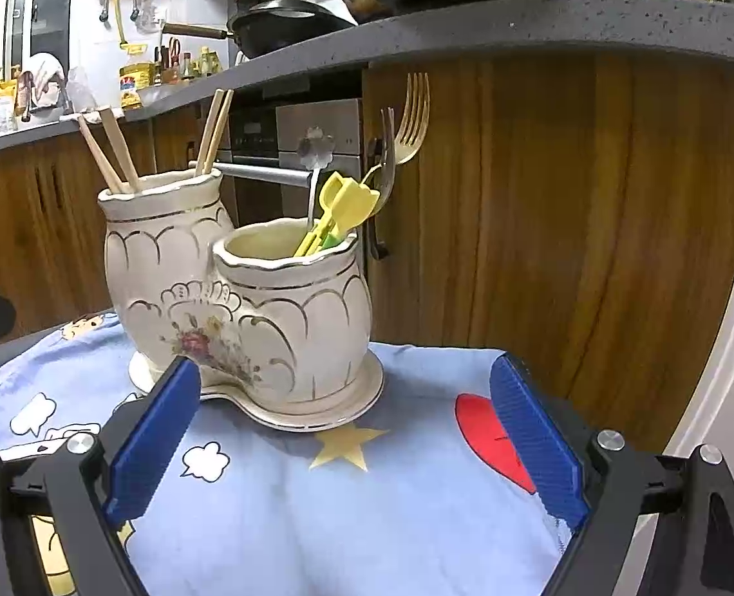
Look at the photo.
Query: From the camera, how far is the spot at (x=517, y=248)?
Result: 36.9 centimeters
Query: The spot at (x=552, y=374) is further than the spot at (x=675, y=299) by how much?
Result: 12.0 centimeters
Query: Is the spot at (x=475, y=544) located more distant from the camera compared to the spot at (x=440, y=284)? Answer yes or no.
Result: No
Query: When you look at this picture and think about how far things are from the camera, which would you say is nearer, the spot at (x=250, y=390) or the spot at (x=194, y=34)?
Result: The spot at (x=250, y=390)
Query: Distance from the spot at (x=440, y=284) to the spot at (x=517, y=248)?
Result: 11.4 centimeters
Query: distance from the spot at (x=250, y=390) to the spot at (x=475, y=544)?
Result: 15.1 centimeters
